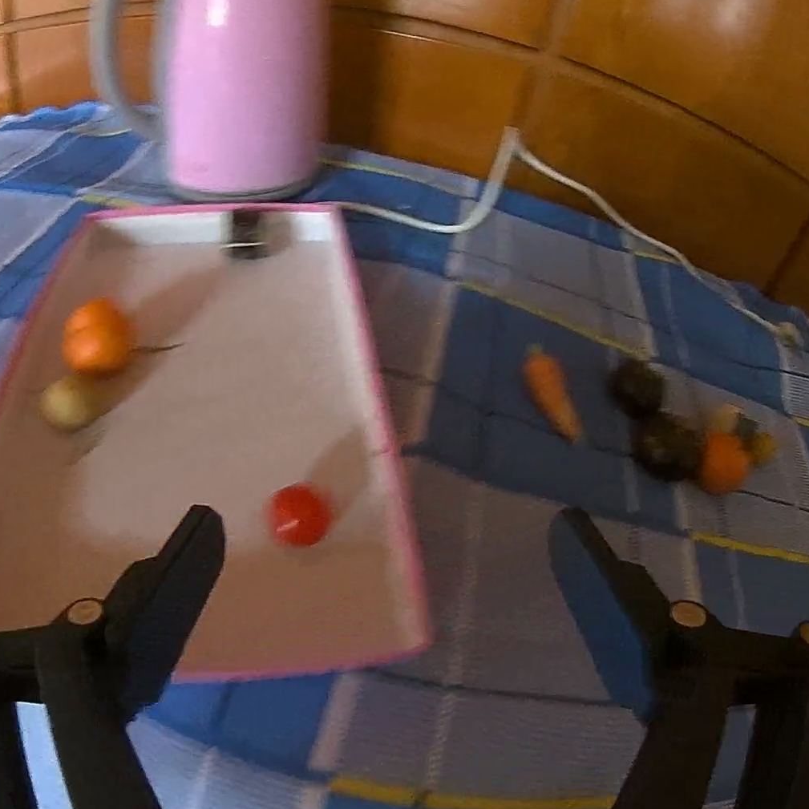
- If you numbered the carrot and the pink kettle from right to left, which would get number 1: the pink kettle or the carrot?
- the carrot
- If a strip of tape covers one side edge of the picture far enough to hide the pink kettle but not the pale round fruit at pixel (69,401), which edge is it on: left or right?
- right
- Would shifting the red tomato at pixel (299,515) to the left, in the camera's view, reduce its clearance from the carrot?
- no
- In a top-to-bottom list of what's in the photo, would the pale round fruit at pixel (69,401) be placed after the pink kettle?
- yes
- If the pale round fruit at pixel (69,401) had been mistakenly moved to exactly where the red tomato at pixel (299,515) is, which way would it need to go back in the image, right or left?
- left
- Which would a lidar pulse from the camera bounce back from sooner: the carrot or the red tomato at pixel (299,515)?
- the red tomato
